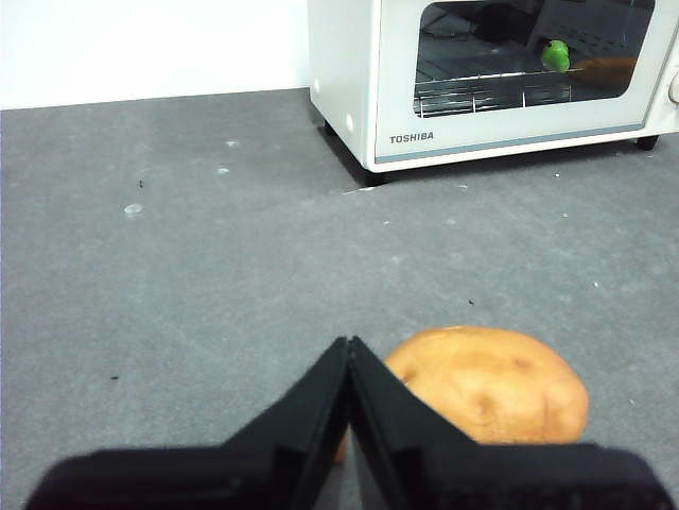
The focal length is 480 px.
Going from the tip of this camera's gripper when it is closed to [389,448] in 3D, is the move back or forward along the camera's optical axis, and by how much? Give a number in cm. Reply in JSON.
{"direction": "back", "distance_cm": 4.7}

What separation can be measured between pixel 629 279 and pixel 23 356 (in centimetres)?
39.3

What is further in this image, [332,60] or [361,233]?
[332,60]

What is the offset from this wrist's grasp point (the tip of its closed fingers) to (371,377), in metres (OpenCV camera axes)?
(0.004, -0.003, -0.020)

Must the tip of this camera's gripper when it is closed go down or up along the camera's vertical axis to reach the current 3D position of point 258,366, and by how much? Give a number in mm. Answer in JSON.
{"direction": "down", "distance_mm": 33}

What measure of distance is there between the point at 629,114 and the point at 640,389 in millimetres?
323

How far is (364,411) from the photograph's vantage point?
0.095m

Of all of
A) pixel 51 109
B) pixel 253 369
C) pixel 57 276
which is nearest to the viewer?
pixel 253 369

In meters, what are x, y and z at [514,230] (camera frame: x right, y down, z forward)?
(0.136, -0.021, 0.395)

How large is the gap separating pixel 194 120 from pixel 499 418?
54.2cm

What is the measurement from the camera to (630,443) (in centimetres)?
23.6

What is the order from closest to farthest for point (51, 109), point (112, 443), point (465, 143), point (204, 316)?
point (112, 443) < point (204, 316) < point (465, 143) < point (51, 109)

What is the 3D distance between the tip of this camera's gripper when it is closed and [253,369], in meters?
0.162

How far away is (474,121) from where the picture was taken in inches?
16.94

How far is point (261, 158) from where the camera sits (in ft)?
1.667

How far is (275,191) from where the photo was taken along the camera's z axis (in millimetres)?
446

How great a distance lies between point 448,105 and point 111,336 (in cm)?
31.4

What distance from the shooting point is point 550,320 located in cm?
30.8

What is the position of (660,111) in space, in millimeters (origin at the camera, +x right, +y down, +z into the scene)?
(313, -145, 483)

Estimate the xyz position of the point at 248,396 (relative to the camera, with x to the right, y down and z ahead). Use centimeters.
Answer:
(-5.3, 7.5, 25.6)

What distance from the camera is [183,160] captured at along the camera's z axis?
0.501 m

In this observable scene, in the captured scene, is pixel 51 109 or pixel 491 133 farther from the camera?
pixel 51 109

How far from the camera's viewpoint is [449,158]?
0.440 metres

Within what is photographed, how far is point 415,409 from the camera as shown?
0.090 meters

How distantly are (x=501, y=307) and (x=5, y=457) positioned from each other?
0.933 feet

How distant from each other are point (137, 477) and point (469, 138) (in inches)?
16.86

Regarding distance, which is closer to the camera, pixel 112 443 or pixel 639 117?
pixel 112 443
